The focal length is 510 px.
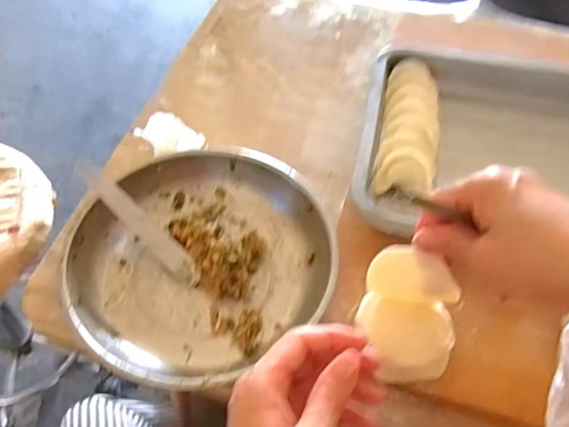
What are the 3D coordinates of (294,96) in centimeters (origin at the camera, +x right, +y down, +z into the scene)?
(1.2, -14.0, 60.6)

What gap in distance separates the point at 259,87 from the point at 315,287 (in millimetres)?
289

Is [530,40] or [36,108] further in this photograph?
[36,108]

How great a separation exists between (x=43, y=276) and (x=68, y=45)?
4.969ft

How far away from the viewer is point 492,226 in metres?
0.30

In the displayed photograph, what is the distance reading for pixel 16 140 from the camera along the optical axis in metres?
1.40

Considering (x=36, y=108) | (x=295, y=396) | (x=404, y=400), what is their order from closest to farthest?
(x=295, y=396) → (x=404, y=400) → (x=36, y=108)

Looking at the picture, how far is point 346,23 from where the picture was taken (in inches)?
27.03

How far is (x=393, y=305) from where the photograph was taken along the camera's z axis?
379 mm

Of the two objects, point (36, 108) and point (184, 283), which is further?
point (36, 108)

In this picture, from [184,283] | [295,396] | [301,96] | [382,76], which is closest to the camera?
[295,396]

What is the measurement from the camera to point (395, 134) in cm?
50.8

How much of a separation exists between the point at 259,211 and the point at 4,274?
389 millimetres

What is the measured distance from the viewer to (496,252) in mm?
293

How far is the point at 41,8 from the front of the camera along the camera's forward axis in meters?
1.77

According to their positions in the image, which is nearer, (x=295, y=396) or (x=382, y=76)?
(x=295, y=396)

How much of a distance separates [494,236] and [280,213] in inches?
8.79

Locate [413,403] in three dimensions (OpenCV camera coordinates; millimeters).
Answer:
(98, 145, 393)

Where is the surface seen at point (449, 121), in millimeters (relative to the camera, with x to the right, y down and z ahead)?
(178, -100, 558)

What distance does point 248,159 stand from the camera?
0.48 meters

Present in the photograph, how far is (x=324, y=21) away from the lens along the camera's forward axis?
2.265ft

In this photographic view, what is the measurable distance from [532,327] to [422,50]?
0.31m

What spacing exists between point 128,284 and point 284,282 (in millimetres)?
139
